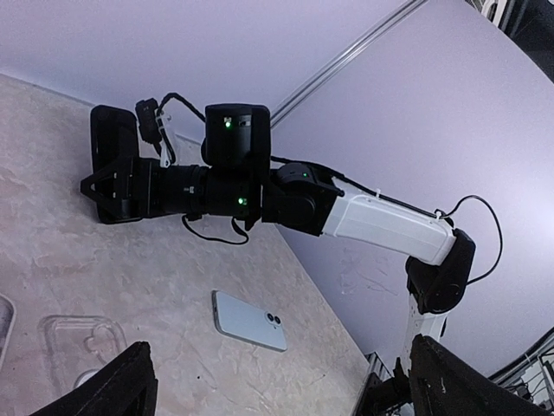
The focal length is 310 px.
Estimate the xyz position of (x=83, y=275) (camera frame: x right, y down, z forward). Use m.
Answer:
(-0.203, 0.069, 0.270)

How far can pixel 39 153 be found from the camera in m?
0.306

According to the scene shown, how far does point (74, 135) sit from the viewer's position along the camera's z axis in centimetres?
38.4

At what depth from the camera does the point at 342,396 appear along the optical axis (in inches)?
19.34

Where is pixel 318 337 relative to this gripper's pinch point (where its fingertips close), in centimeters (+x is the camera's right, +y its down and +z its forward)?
(8.3, 21.4, 49.5)

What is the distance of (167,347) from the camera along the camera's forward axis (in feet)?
0.980

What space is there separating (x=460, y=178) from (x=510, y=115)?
9.73 inches

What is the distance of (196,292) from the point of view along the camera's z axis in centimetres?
40.2

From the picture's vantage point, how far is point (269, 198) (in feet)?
1.036

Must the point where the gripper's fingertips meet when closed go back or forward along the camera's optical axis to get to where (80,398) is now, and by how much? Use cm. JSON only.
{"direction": "back", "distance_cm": 3.8}

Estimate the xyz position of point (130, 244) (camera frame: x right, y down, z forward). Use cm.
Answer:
(-18.8, 4.6, 35.8)

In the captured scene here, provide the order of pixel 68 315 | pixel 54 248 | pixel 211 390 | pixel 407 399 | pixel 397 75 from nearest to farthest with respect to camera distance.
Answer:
pixel 68 315 < pixel 54 248 < pixel 211 390 < pixel 407 399 < pixel 397 75

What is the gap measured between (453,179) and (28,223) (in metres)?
0.863

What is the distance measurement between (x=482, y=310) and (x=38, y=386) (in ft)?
2.903

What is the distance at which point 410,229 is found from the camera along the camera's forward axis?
342mm

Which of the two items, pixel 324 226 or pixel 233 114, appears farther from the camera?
pixel 324 226

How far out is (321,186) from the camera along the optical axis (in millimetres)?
314

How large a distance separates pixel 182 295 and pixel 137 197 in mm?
147

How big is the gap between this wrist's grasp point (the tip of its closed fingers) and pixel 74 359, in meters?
0.223

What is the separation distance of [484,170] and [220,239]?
0.679 meters

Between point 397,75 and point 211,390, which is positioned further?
point 397,75

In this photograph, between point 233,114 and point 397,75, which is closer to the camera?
point 233,114

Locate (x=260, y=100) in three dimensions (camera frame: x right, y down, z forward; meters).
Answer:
(-0.048, -0.304, 0.830)

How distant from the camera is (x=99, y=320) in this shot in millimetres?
252

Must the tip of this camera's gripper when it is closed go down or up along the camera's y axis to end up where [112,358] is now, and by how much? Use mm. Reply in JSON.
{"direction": "down", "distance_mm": 90}

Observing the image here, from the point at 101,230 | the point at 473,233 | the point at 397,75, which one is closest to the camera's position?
the point at 101,230

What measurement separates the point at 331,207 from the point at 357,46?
2.408 feet
